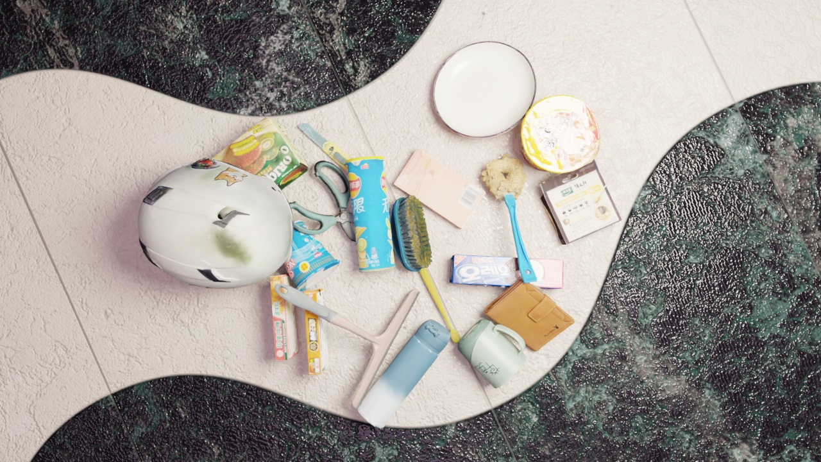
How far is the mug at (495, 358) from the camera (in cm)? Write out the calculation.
Opposite edges: (472, 326), (517, 371)
Physical size parallel to the image plane ≈ 11.8 cm
Size in pixels = √((517 - 472)² + (371 - 326)²) = 64 px
Focal length ≈ 590 px
Distance from the camera = focal length × physical size / size in pixels = 590 × 11.8 / 64 = 108.8 cm
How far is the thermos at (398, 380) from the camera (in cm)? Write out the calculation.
Opposite edges: (441, 325), (366, 421)
Physical size parallel to the image plane ≈ 22.8 cm
Size in pixels = √((441 - 366)² + (421 - 325)²) = 122 px
Distance from the camera = focal length × physical size / size in pixels = 590 × 22.8 / 122 = 110.3 cm
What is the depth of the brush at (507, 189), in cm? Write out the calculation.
Opposite edges: (488, 162), (536, 281)
Physical size parallel to the image plane ≈ 23.5 cm
Size in pixels = √((536 - 488)² + (281 - 162)²) = 128 px
Distance from the camera = focal length × physical size / size in pixels = 590 × 23.5 / 128 = 108.3 cm
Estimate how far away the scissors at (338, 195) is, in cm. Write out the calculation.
Opposite edges: (322, 160), (322, 233)
Physical size parallel to the image plane ≈ 13.7 cm
Size in pixels = 233 - 160 = 73 px
Distance from the camera = focal length × physical size / size in pixels = 590 × 13.7 / 73 = 110.7 cm
